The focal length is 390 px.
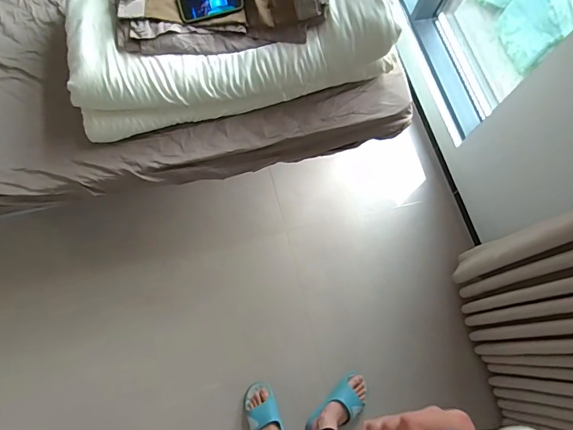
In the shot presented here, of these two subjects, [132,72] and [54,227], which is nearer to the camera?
[132,72]

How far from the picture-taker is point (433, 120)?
5.632 ft

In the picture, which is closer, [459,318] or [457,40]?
[459,318]

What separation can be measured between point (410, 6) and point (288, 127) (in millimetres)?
1027

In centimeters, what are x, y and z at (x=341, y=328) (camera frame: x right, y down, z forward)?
(20.8, 44.0, 157.3)

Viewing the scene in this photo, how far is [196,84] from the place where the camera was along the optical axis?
3.342 ft

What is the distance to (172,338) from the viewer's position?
1593 mm

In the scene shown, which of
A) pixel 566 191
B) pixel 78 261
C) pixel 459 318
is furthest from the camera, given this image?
pixel 78 261

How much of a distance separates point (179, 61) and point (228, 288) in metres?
0.994

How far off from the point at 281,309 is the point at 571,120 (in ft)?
3.694

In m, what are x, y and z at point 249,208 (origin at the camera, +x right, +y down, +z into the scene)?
(-0.166, -0.031, 1.700)

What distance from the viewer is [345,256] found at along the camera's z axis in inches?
63.25

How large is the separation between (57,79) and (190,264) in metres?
0.936

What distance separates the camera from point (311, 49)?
3.385 ft

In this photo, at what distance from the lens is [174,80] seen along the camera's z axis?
1.003 metres

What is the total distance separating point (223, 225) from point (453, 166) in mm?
979

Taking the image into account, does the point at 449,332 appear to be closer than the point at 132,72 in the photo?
No

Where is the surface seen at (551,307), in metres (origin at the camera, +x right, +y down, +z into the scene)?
(0.790, 0.276, 1.286)

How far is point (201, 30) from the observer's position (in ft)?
3.346

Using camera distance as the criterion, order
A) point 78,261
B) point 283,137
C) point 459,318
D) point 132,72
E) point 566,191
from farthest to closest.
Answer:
point 78,261 > point 459,318 > point 566,191 > point 283,137 > point 132,72

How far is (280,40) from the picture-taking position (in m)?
1.044

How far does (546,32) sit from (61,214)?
2.089m

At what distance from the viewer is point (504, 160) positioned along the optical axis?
57.82 inches
